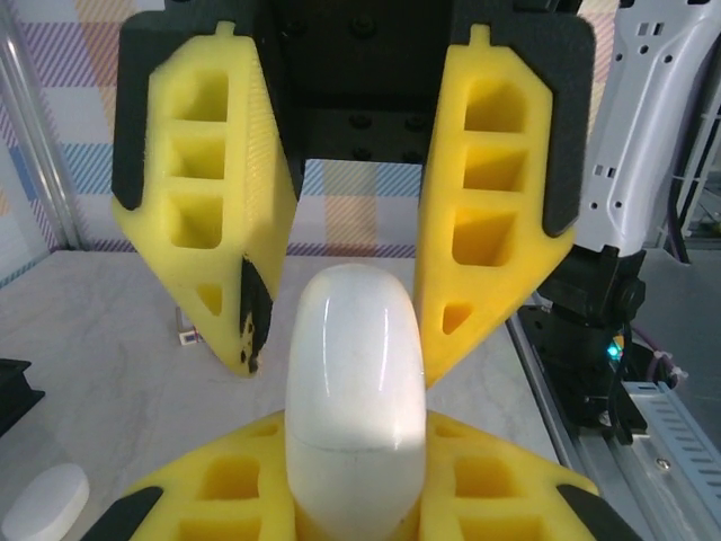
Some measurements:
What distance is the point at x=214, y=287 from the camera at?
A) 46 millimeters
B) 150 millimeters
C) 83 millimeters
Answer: C) 83 millimeters
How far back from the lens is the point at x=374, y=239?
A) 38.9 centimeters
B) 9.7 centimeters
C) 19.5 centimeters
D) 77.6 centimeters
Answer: D) 77.6 centimeters
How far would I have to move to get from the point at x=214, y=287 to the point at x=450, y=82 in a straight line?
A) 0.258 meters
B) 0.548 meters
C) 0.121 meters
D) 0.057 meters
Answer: D) 0.057 meters
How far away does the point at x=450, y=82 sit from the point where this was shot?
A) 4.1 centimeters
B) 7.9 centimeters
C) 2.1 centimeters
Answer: B) 7.9 centimeters
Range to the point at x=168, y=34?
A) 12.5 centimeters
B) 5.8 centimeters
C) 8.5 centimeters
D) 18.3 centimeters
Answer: C) 8.5 centimeters
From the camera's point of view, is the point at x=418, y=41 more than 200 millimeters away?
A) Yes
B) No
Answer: B) No
